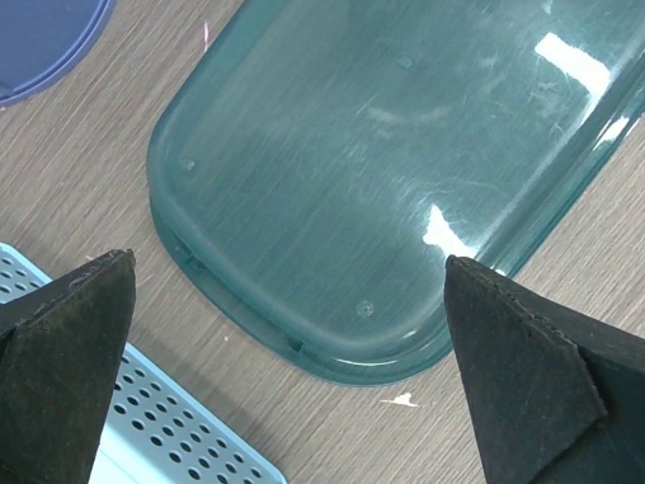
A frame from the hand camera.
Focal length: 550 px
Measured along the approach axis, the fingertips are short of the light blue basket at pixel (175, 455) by 9 mm.
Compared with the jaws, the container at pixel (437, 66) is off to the right.
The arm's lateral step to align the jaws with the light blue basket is 69 mm to the left.
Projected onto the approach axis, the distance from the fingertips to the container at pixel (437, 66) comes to 151 mm.
